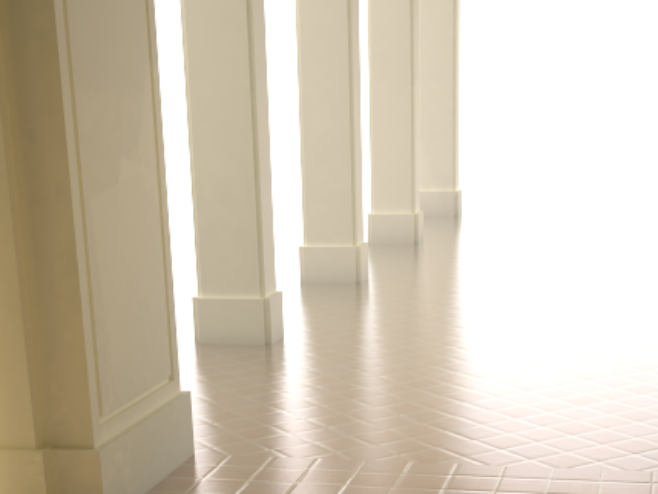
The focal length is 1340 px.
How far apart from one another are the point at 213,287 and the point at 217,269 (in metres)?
0.17

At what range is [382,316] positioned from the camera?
1385cm

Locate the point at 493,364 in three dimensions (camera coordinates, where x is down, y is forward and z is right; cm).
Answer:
(97, 1136, 138)

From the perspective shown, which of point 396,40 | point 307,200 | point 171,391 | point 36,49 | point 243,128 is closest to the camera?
point 36,49

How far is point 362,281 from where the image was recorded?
53.5ft

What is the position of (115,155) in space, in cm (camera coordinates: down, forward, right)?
(-49, 777, -118)

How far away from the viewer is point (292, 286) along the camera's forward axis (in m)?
16.1

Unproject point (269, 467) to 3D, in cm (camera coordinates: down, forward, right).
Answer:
(136, 841, -38)

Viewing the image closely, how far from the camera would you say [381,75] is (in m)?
19.8

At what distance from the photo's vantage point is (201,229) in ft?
41.2

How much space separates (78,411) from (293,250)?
12.2 meters

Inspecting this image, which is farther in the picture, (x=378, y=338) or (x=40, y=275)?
(x=378, y=338)

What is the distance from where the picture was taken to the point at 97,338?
293 inches

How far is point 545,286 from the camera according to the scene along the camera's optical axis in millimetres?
15590

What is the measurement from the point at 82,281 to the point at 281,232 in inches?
578

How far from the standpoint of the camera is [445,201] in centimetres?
2359

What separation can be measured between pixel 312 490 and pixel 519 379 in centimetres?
331

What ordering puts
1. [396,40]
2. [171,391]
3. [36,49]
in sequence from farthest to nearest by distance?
[396,40] → [171,391] → [36,49]

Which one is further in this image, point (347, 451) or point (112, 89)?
point (347, 451)

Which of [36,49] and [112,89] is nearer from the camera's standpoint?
[36,49]

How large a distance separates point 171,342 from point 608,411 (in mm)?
3220

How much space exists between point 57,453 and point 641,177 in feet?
83.2

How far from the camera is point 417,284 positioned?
15976mm
